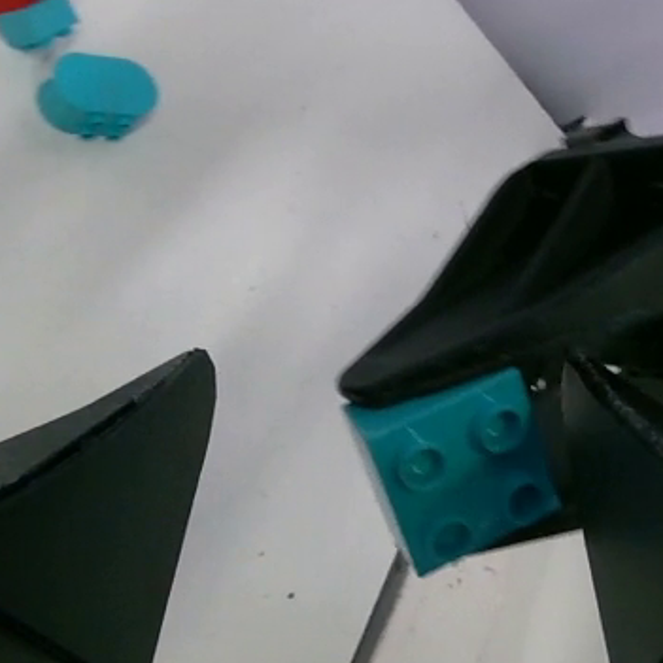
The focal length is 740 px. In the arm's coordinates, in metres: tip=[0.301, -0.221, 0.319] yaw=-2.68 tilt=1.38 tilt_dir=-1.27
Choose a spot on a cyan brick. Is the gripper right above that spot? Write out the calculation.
Cyan brick: pixel (463, 475)
Spot straight below the gripper: (385, 368)
Gap right in the image ≈ 0.010 m
Gap up in the image ≈ -0.022 m
Image right, in the arm's axes = (cos(yaw), sin(yaw)) = (cos(-2.68), sin(-2.68)) = (-0.895, -0.445)
Image up, in the arm's axes = (-sin(yaw), cos(yaw)) = (0.445, -0.895)
Move = gap right × image right + gap up × image up = 0.010 × (-0.895, -0.445) + (-0.022) × (0.445, -0.895) = (-0.019, 0.015) m
Goal = tip + move = (0.301, -0.221) + (-0.019, 0.015) = (0.282, -0.206) m
Distance to move = √((-0.019)² + 0.015²) = 0.024 m
Lined up (within 0.02 m)? 0.024 ≥ 0.02, so no
